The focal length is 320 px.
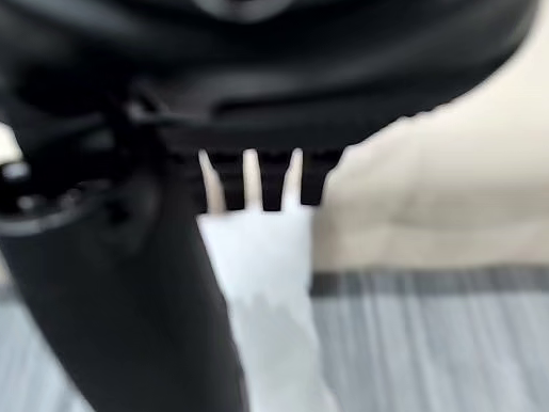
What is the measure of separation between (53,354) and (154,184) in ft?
0.164

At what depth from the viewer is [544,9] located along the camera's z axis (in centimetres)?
29.3

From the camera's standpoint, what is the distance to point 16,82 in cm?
5.2

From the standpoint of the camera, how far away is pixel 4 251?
0.200 feet

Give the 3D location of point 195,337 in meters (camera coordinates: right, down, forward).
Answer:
(-0.022, 0.037, 0.090)

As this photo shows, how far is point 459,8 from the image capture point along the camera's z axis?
0.154 ft

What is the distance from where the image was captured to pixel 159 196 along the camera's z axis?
0.070 metres

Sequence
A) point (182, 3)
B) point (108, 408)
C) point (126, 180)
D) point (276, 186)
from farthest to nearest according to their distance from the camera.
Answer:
1. point (276, 186)
2. point (108, 408)
3. point (126, 180)
4. point (182, 3)

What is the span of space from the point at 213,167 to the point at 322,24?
0.080 metres

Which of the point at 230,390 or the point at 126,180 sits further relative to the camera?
the point at 230,390

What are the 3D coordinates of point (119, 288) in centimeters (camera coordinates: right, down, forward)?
(-3.4, 1.8, 6.9)

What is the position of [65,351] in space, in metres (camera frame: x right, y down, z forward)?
(-0.049, 0.034, 0.075)

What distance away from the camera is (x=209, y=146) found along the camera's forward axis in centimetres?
7.3

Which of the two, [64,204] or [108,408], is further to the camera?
[108,408]

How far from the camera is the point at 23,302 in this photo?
0.070m

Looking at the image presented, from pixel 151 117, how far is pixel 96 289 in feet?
0.124

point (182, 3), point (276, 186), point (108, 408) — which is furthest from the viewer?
point (276, 186)

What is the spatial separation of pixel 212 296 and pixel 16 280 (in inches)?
1.88

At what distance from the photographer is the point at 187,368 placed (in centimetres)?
9.2

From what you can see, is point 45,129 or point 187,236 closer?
point 45,129

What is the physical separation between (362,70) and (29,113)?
58mm

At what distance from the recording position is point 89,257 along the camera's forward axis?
0.063m
